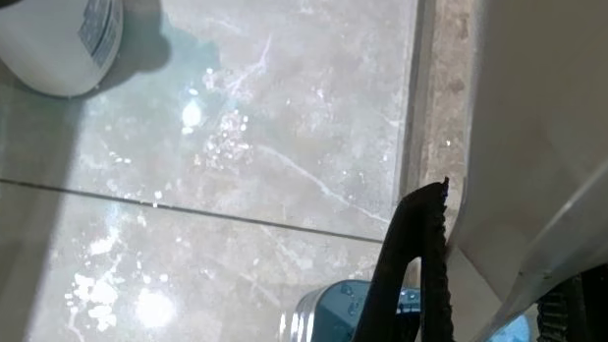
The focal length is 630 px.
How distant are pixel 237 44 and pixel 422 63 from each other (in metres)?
0.131

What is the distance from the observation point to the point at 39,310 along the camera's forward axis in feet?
1.361

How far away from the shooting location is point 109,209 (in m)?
0.434

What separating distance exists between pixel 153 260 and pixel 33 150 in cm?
10.0

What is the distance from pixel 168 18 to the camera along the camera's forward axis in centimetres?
47.1

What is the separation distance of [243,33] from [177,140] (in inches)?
3.57

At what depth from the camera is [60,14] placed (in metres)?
0.360

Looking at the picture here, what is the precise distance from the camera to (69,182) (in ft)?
1.430

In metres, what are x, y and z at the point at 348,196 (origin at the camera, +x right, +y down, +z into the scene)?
(0.033, 0.018, 0.456)

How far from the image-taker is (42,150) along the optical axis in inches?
17.29

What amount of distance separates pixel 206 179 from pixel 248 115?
0.054 m

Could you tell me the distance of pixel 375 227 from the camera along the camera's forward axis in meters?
0.453

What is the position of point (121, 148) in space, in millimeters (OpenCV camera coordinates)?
(-115, -13, 445)

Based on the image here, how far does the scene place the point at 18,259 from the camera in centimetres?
42.1

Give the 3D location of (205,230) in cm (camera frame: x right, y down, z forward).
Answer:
(-6.3, 4.0, 43.8)

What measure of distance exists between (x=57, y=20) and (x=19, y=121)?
0.106 m

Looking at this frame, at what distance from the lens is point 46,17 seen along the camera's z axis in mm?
354

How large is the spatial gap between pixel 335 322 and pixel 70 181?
0.784 ft
